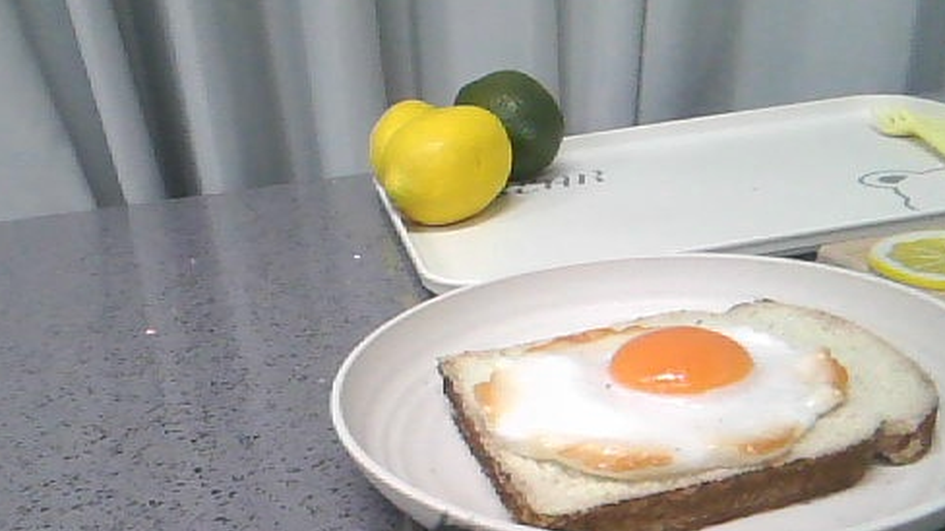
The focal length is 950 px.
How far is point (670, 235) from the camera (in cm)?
48.0
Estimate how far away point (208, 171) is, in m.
0.70
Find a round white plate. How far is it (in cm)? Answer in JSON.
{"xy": [388, 404], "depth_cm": 32.0}
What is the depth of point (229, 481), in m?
0.31
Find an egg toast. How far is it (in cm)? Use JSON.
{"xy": [870, 402], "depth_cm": 27.0}
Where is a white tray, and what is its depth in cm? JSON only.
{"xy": [785, 179], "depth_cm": 54.8}
